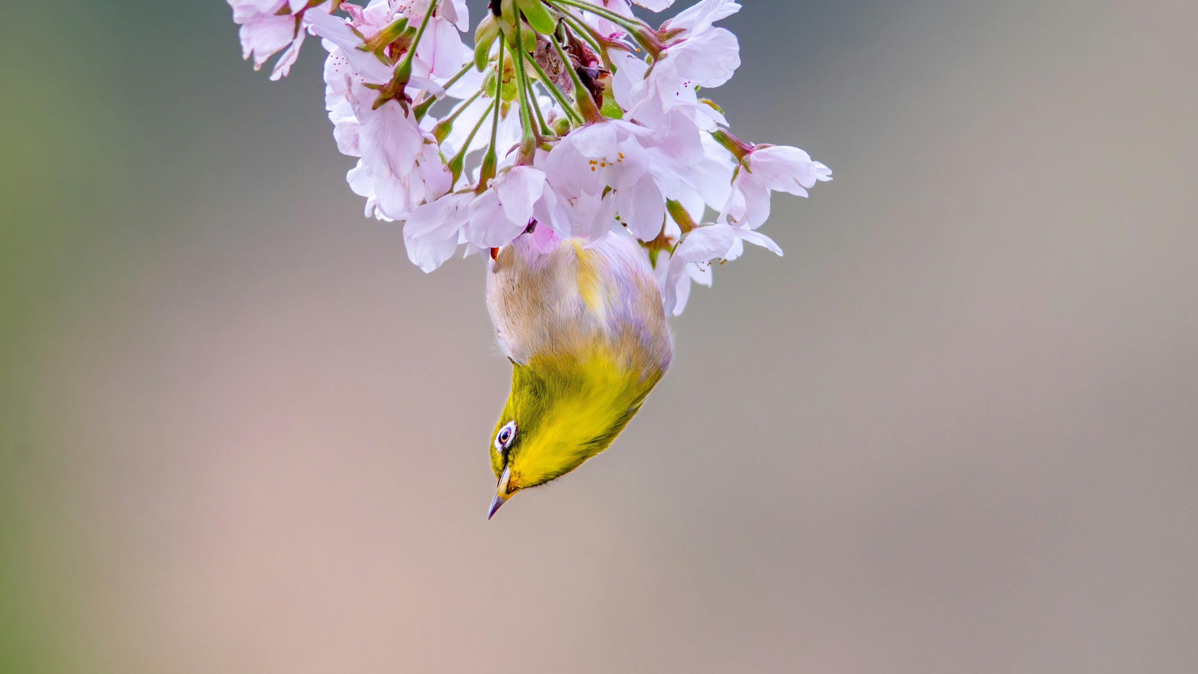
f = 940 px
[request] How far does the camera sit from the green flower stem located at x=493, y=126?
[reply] As far as I can tell, the green flower stem located at x=493, y=126 is 22.4 cm from the camera.
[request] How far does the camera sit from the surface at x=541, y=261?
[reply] As far as I can tell, the surface at x=541, y=261 is 25.2 cm from the camera.
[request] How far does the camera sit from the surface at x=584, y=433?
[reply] As far as I can tell, the surface at x=584, y=433 is 25.5 cm from the camera.
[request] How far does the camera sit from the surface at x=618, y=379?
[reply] As far as I can tell, the surface at x=618, y=379 is 25.2 cm from the camera.
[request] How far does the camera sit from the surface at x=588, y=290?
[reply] As far as I can tell, the surface at x=588, y=290 is 25.1 cm from the camera.
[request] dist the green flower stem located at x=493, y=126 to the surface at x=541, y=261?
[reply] The straight-line distance between the green flower stem located at x=493, y=126 and the surface at x=541, y=261 is 4.4 cm.
